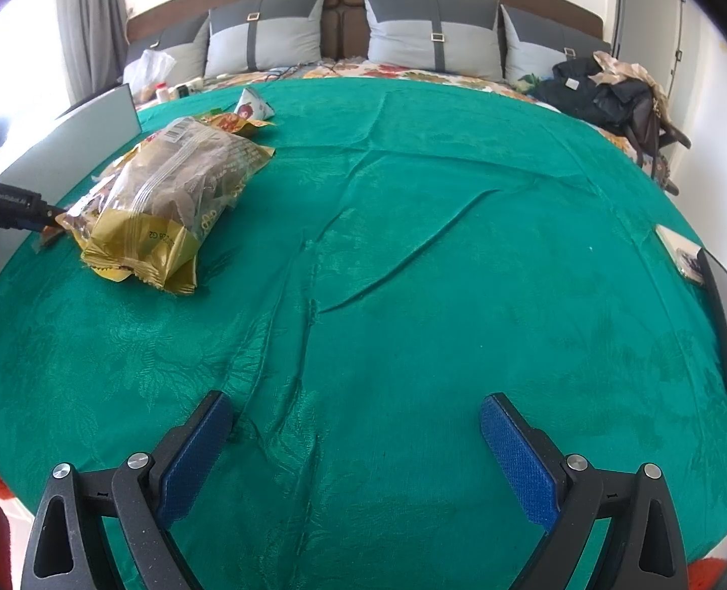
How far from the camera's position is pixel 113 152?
12.63 inches

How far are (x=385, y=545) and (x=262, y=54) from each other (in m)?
1.443

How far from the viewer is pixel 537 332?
13.2 cm

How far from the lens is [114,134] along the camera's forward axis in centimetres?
31.0

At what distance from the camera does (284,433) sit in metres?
0.103

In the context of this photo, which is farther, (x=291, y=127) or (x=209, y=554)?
(x=291, y=127)

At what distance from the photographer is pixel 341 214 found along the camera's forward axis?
0.610 feet

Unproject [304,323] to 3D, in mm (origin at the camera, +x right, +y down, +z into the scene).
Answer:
(-26, 13, 134)

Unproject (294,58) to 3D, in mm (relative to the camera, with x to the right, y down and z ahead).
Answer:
(-266, -962, 969)

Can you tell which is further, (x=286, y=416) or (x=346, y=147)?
(x=346, y=147)

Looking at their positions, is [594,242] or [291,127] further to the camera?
[291,127]

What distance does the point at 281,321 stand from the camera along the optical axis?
0.442 feet

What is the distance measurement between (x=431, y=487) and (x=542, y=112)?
0.603m

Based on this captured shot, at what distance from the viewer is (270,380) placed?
117 millimetres

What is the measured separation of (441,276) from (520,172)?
0.164 meters

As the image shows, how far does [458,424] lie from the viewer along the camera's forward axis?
4.18 inches

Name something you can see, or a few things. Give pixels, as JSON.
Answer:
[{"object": "dark phone", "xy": [724, 318]}]

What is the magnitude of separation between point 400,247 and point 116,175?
0.234 meters
